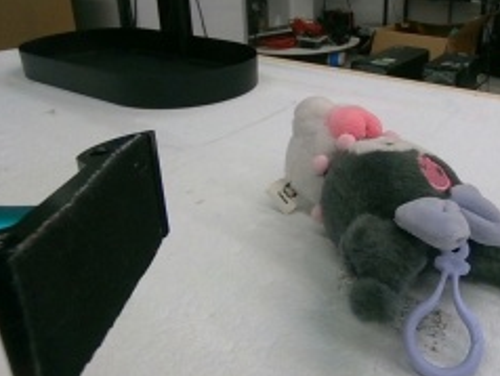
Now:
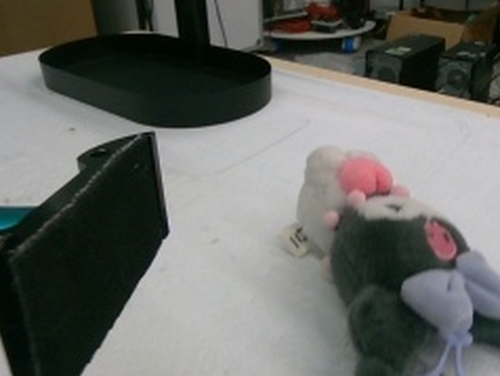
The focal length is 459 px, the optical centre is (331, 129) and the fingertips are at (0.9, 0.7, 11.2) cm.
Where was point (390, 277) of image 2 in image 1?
[383, 206]
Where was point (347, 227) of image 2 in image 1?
[338, 166]
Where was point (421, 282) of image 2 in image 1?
[415, 205]
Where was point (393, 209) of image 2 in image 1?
[385, 144]
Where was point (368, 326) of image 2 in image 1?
[361, 250]
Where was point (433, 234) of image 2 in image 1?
[426, 167]
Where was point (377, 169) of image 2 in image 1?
[366, 115]
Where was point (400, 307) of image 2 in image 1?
[394, 232]
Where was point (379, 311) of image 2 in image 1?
[372, 236]
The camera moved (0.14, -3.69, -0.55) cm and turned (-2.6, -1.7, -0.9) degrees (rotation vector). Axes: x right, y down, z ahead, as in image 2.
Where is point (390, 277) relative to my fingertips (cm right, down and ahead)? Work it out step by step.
Match in image 1: (383, 206)
Lens distortion: small
Without the rotation = (383, 206) rotated by (2.6, 1.7, 0.9) degrees = (395, 186)
Parallax in y = 186 - 277 = -91 px
Pixels from centre = 186 - 129 = 57 px
Depth = (focal length * move down - pixels from centre * move ahead) / parallax = (459 * (-3.69) - 57 * (-0.55)) / (-91) = (-1693.71 - (-31.35)) / (-91) = -1662.36 / (-91) = 18.3 cm
Right of the camera = (x - centre x) * depth / focal length = (390 - 331) * 18.3 / 459 = 2.4 cm
Down from the camera = (y - centre y) * depth / focal length = (277 - 129) * 18.3 / 459 = 5.9 cm
From the fingertips = (right, down, depth) - fingertips = (2.4, 5.9, 18.3) - (0.9, 0.7, 11.2) = (1.5, 5.2, 7.1) cm
If I closed now, would that point be between the fingertips? no
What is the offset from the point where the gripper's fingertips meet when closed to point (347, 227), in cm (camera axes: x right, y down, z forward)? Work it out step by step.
Match in image 1: (338, 166)
Lens distortion: small
Without the rotation = (338, 166) rotated by (2.6, 1.7, 0.9) degrees = (351, 145)
Parallax in y = 145 - 227 = -82 px
Pixels from centre = 145 - 129 = 16 px
Depth = (focal length * move down - pixels from centre * move ahead) / parallax = (459 * (-3.69) - 16 * (-0.55)) / (-82) = (-1693.71 - (-8.8)) / (-82) = -1684.91 / (-82) = 20.5 cm
Right of the camera = (x - centre x) * depth / focal length = (347 - 331) * 20.5 / 459 = 0.7 cm
Down from the camera = (y - centre y) * depth / focal length = (227 - 129) * 20.5 / 459 = 4.4 cm
From the fingertips = (right, down, depth) - fingertips = (0.7, 4.4, 20.5) - (0.9, 0.7, 11.2) = (-0.2, 3.7, 9.3) cm
If I closed now, would that point be between the fingertips? no
